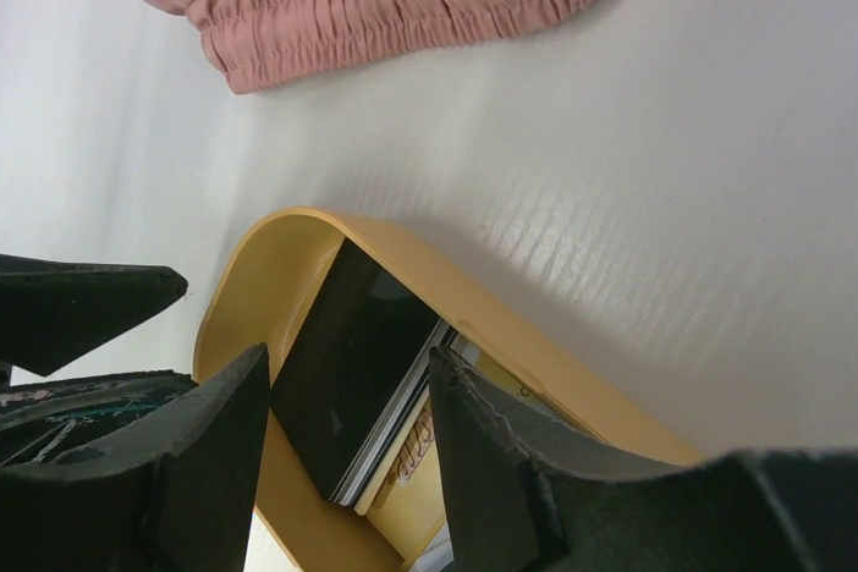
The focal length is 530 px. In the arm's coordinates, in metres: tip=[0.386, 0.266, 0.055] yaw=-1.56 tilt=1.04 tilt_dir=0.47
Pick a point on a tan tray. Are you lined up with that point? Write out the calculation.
Tan tray: at (335, 546)
Where the gripper would land if it went straight down: (396, 347)
Gap right in the picture ≈ -0.019 m
Gap up in the picture ≈ -0.068 m
Picture right, in the arm's axes = (cos(yaw), sin(yaw)) = (cos(-1.56), sin(-1.56)) = (0.011, -1.000)
Picture up, in the arm's axes = (-sin(yaw), cos(yaw)) = (1.000, 0.011)
Move = gap right × picture right + gap up × picture up = -0.019 × (0.011, -1.000) + (-0.068) × (1.000, 0.011) = (-0.068, 0.018) m
New position = tip + move = (0.386, 0.266) + (-0.068, 0.018) = (0.318, 0.284) m
Length of the move = √((-0.068)² + 0.018²) = 0.070 m
Lined up (within 0.02 m)? 0.070 ≥ 0.02, so no
